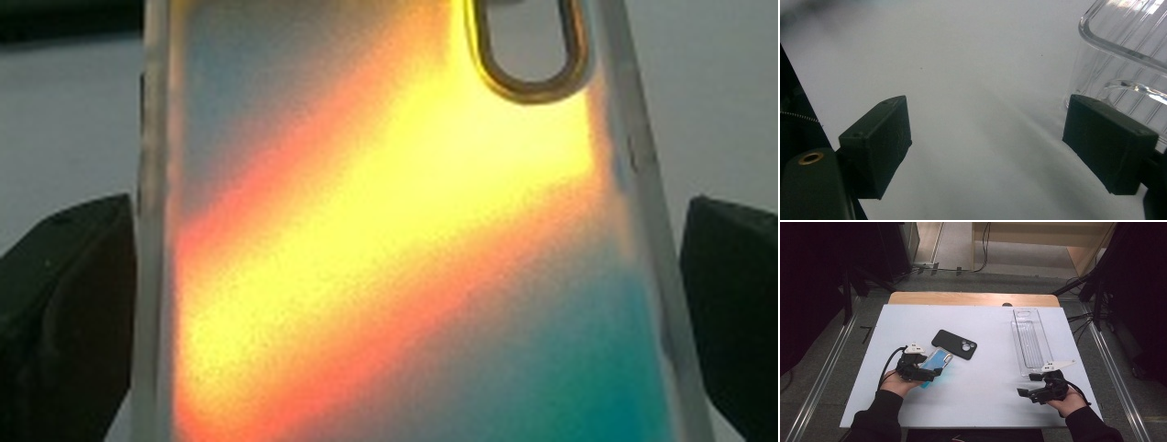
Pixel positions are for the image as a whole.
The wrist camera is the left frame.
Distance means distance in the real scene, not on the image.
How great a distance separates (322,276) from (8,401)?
37mm

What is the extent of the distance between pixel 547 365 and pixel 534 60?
129mm

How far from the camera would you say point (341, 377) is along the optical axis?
82mm

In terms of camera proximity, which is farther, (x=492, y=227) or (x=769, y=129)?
(x=769, y=129)

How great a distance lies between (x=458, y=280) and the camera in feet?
0.283

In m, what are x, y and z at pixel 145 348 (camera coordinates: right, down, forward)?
(-0.029, 0.015, 0.082)

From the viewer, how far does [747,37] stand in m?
0.219

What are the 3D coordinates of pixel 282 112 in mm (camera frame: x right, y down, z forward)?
(-14, -14, 92)

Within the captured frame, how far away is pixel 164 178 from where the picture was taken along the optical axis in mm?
87

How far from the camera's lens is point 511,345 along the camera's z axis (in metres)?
0.084

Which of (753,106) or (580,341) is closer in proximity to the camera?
(580,341)

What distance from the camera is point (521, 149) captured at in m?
0.091

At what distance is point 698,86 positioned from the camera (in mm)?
206

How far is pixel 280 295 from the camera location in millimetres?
85

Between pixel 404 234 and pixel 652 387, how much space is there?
0.034 m

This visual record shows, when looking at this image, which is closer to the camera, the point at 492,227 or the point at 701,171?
the point at 492,227

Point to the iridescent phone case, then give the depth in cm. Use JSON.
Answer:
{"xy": [410, 280], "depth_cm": 8.6}
